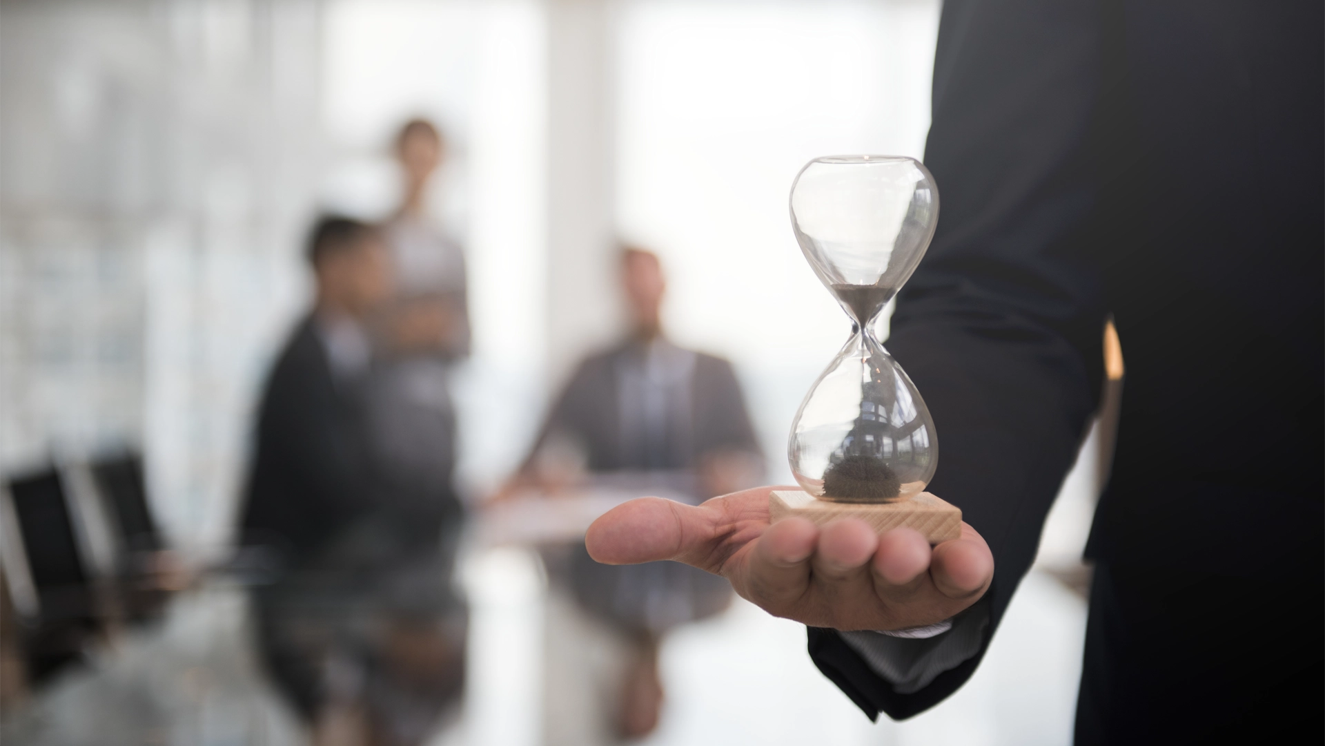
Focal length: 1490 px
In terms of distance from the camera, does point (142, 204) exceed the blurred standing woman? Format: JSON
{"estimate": true}
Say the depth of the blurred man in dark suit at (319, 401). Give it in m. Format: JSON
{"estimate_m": 3.23}
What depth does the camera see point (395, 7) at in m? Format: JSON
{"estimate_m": 5.04}
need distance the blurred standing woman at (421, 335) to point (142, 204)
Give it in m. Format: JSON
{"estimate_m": 1.85}
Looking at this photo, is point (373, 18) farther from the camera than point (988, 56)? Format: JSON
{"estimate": true}
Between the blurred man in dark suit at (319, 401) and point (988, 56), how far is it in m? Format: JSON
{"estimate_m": 2.17}
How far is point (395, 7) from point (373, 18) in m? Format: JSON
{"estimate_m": 0.08}
